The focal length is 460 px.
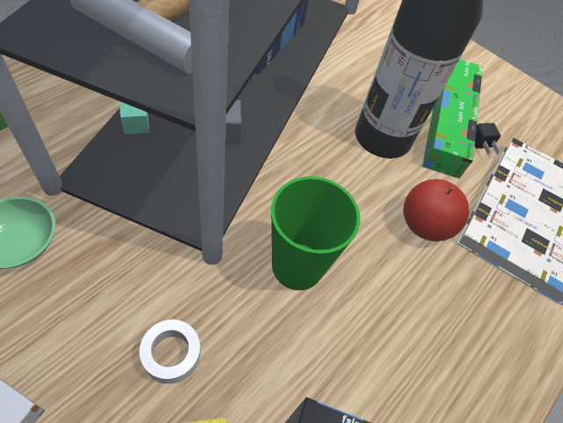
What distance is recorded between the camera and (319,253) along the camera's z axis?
0.371 m

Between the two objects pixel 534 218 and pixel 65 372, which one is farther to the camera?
pixel 534 218

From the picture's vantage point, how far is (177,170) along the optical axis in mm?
517

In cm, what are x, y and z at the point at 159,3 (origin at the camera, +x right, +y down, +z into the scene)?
(-9.2, -15.6, 34.6)

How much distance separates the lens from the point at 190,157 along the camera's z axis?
52.9 centimetres

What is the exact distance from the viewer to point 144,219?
47.8 centimetres

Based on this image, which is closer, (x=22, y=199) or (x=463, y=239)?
(x=22, y=199)

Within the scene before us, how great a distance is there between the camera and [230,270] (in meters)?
0.466

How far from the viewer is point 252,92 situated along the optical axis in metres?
0.597

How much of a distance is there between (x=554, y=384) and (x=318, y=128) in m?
0.375

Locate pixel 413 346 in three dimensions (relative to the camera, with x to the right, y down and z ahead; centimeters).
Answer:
(12.8, 13.1, 44.6)

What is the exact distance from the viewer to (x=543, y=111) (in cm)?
65.6

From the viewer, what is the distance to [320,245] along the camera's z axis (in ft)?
1.546

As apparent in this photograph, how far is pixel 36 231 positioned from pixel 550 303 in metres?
0.537

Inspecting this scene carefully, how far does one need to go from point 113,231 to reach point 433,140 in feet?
1.250

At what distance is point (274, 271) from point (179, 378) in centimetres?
13.4

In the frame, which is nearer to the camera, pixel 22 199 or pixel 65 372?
pixel 65 372

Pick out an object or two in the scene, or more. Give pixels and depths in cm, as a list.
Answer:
- cube [134,120]: 52.0 cm
- cup [312,226]: 46.1 cm
- box [455,122]: 56.8 cm
